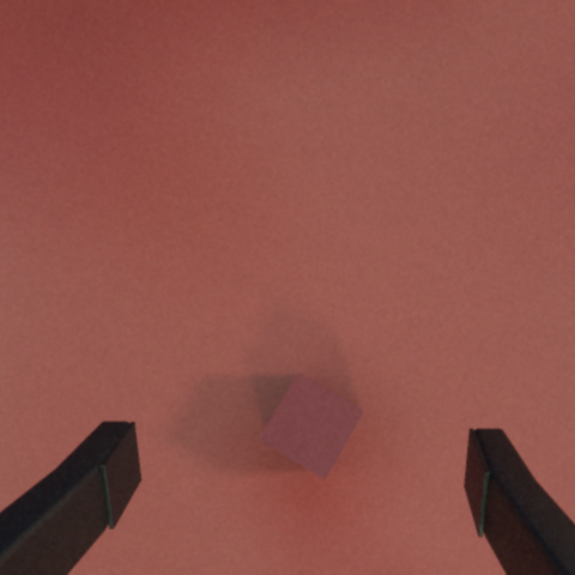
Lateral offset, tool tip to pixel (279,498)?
2cm to the left
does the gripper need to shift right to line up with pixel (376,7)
Yep
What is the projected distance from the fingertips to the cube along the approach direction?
9cm
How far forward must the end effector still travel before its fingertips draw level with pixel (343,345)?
13cm
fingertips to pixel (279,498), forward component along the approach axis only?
10cm
